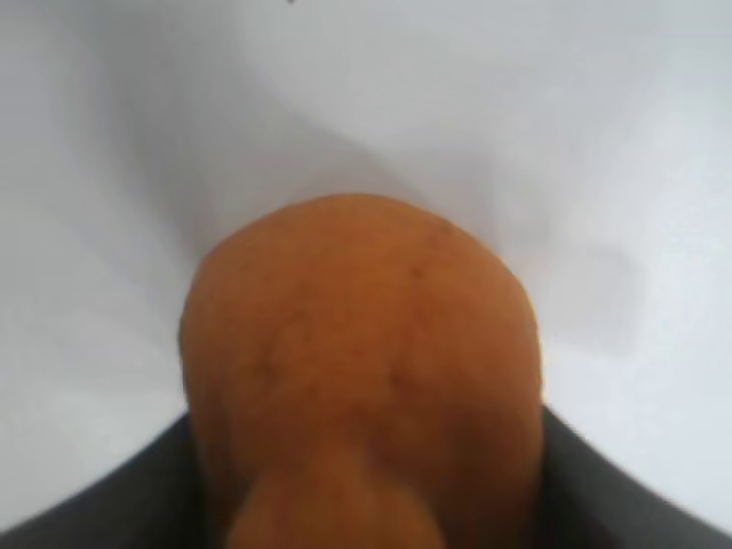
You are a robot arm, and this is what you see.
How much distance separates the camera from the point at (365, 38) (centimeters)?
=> 12.0 centimeters
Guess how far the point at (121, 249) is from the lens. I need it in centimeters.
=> 13.5 centimeters
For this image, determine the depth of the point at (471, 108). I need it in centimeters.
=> 12.3 centimeters
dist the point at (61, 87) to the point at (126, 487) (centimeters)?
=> 9.0 centimeters
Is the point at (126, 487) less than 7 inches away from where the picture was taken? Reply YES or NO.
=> YES
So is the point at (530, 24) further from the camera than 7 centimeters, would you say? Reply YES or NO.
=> YES
